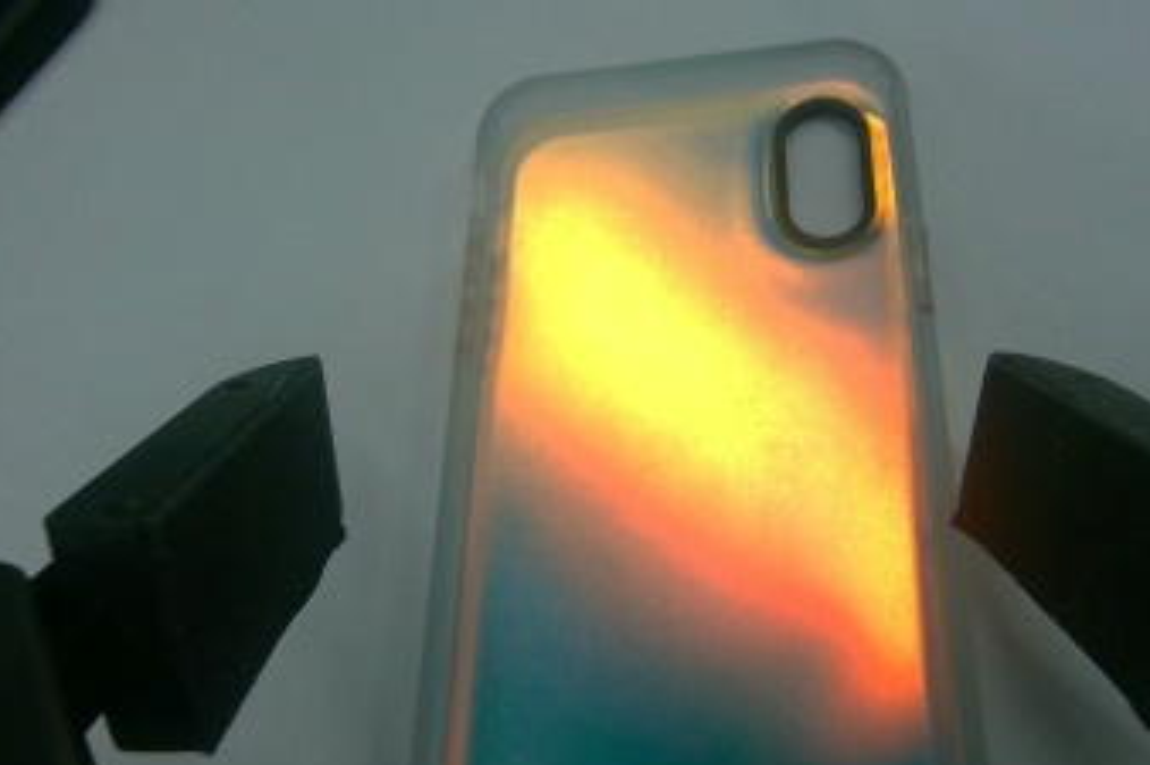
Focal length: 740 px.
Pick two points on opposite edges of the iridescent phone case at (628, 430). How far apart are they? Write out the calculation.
Actual span ≈ 7.9 cm
Opposite edges: (450, 430), (940, 430)
Span in pixels = 940 − 450 = 490 px
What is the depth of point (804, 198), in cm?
13.2
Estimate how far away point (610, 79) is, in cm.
14.9
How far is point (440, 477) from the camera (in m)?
0.125
